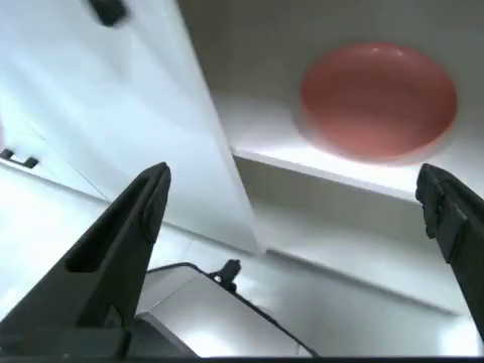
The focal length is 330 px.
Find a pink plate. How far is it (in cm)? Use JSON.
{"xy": [378, 92], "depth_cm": 34.7}
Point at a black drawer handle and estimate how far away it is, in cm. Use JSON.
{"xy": [30, 162], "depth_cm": 69.5}
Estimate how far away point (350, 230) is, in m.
0.575
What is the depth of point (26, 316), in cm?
6.4
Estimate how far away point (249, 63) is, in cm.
42.2
